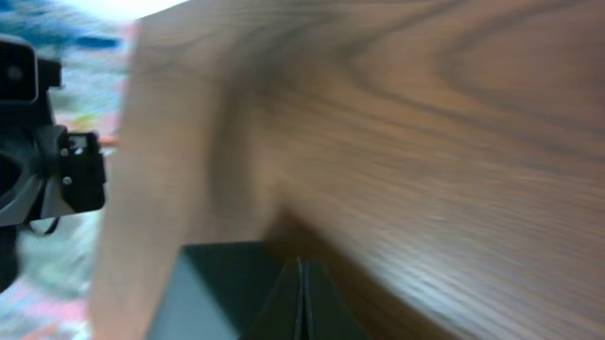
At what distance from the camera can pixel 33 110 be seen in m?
0.226

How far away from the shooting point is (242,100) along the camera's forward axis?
0.366 m

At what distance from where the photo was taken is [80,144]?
0.252 m

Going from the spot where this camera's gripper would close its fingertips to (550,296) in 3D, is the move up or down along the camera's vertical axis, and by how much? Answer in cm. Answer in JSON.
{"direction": "down", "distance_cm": 2.8}

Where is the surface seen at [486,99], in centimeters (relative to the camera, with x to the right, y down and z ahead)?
(10.9, -4.0, 17.8)

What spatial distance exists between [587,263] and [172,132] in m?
0.521

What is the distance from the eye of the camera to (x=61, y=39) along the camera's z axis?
0.832 meters

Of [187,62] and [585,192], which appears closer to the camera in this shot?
[585,192]

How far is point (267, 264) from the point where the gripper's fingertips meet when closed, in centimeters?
18.9

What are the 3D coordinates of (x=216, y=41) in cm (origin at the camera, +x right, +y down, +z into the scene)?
(-11.7, -18.0, 43.2)

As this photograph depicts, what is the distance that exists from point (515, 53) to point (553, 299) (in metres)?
0.130

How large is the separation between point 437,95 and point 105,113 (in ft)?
3.248

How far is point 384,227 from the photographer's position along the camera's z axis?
0.216 m

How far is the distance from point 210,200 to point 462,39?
0.324 metres

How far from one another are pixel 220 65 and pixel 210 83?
0.107ft

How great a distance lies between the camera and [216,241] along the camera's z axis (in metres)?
0.377

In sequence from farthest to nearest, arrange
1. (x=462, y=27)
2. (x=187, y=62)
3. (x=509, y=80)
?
(x=187, y=62) > (x=462, y=27) > (x=509, y=80)

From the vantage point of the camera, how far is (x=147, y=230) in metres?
0.547

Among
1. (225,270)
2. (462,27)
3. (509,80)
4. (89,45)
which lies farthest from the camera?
(89,45)

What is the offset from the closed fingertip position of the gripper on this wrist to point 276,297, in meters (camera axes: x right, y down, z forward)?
(-0.005, -0.005, -0.025)

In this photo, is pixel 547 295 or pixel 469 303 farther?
pixel 469 303

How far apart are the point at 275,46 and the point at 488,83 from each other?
22.0cm

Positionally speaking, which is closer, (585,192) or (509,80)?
(585,192)

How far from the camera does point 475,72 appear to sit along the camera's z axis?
18.4 cm

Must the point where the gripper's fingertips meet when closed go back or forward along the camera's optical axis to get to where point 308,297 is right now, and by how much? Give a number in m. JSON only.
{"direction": "back", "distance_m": 0.025}

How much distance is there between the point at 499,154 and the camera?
170mm

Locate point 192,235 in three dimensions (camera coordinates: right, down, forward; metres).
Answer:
(-0.148, 0.093, 0.422)
